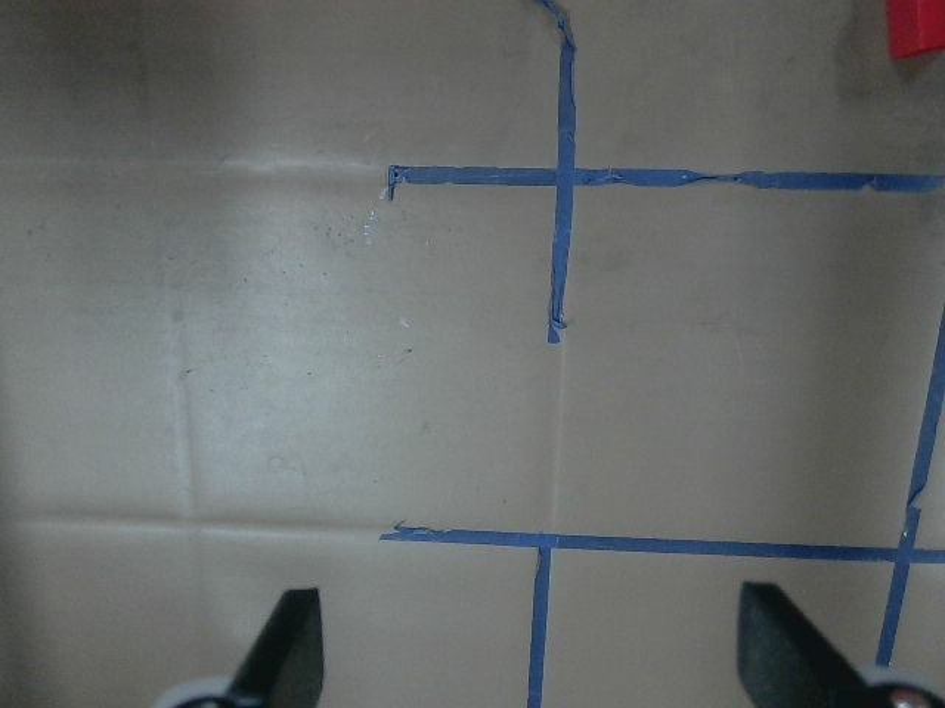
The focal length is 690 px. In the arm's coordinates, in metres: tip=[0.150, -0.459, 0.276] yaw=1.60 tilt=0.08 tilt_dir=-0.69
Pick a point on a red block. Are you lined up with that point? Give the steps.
Red block: pixel (913, 22)
Spot straight below the gripper: (519, 366)
Offset right in the picture: about 0.209 m
Offset up in the picture: about 0.190 m
Picture right, in the arm's axes = (cos(yaw), sin(yaw)) = (cos(1.60), sin(1.60)) = (-0.029, 1.000)
Picture up, in the arm's axes = (-sin(yaw), cos(yaw)) = (-1.000, -0.029)
Move = offset right * picture right + offset up * picture up = 0.209 * (-0.029, 1.000) + 0.190 * (-1.000, -0.029) = (-0.196, 0.203) m
New position = tip + move = (0.150, -0.459) + (-0.196, 0.203) = (-0.046, -0.256) m
Distance to move = sqrt((-0.196)^2 + 0.203^2) = 0.282 m
Lined up (within 0.02 m)? 0.282 >= 0.02, so no
